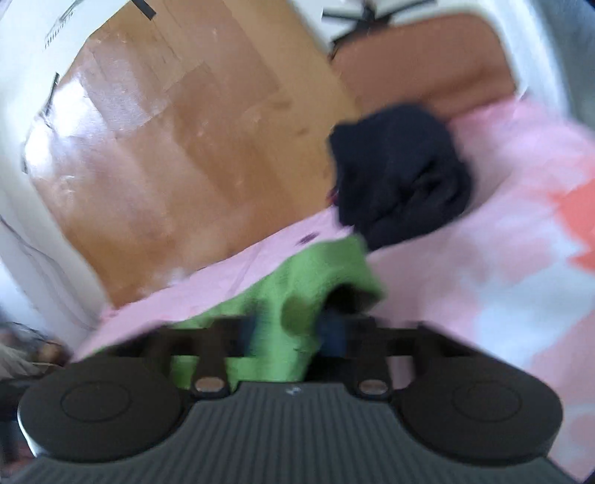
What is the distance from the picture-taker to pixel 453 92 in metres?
0.384

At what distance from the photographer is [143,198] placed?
50.1 cm

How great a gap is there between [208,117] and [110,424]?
0.480m

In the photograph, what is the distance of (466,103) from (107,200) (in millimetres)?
756

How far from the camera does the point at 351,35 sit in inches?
13.66

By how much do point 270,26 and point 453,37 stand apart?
1.047 ft

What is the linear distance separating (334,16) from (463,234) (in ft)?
1.274

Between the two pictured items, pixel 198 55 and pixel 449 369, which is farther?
pixel 198 55

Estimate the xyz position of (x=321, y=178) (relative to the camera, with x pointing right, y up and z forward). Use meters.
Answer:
(0.035, 0.125, 0.487)

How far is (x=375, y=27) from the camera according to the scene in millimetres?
335

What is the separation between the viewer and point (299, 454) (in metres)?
0.039

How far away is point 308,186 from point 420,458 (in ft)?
1.588

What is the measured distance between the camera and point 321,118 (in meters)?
0.426

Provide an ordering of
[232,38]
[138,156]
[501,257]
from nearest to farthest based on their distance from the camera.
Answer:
1. [501,257]
2. [232,38]
3. [138,156]

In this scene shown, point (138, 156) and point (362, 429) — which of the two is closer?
point (362, 429)

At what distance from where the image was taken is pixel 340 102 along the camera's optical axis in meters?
0.409

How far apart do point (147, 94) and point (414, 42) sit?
0.474 m

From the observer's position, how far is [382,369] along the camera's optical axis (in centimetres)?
6.5

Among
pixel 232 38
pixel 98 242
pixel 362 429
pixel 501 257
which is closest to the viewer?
pixel 362 429

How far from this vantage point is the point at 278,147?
1.498 ft

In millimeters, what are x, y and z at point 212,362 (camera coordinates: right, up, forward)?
(-24, -30, 67)

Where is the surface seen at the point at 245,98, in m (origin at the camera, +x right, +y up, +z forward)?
(-0.093, 0.249, 0.406)
